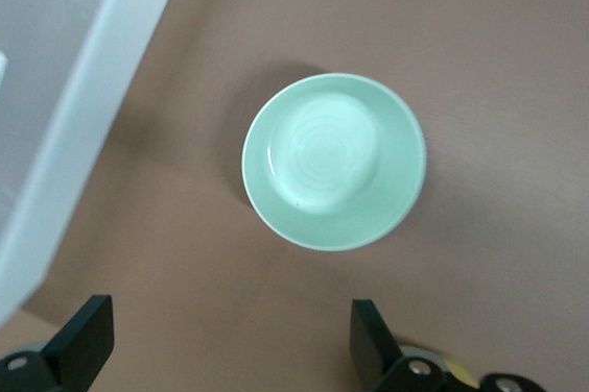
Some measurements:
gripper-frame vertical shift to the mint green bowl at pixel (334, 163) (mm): 53 up
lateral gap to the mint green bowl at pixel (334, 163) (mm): 69 right
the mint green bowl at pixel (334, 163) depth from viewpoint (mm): 311
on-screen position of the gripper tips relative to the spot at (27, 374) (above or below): above
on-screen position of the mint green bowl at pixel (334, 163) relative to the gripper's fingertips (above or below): above
